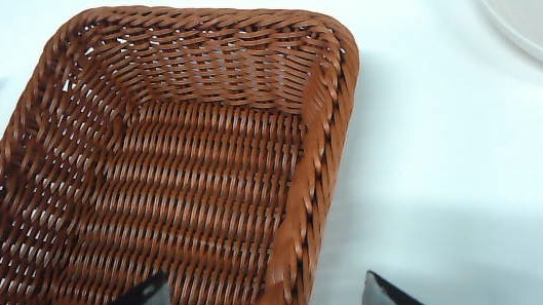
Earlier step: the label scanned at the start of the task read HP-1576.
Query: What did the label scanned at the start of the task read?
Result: The label read HP-1576.
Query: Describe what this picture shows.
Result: A close view from above shows an empty reddish-brown woven basket on a white surface, with dark gripper tips at the bottom edge and part of a white rounded object in the top right corner.
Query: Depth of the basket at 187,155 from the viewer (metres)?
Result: 0.306 m
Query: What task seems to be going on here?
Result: The gripper seems to be positioned over the edge of an empty basket, perhaps to grasp it or place something in it, though the exact task isn't clear.
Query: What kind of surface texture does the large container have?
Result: It has a woven, wicker-like texture with a braided rim.
